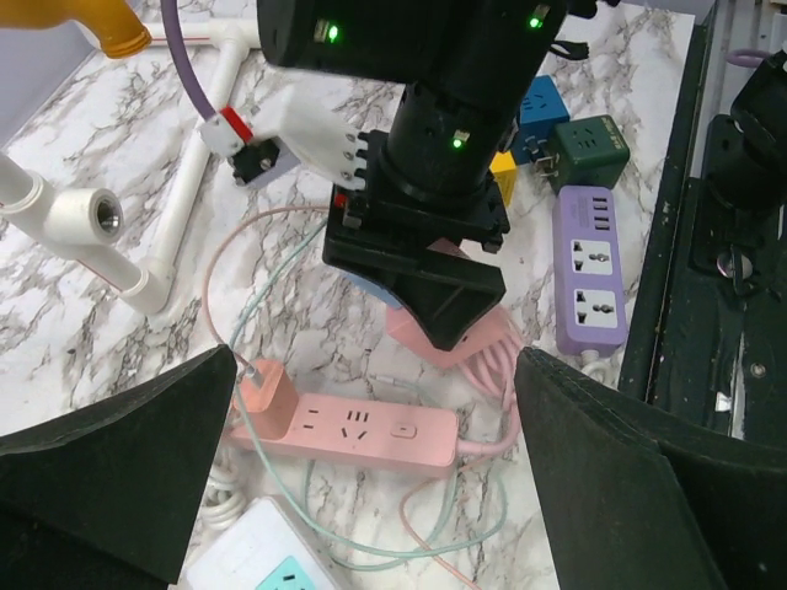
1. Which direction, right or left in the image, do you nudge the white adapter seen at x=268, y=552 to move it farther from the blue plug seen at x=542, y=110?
left
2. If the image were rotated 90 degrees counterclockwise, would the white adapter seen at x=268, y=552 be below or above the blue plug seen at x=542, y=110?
below
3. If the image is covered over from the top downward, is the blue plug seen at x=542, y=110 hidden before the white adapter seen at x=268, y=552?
yes
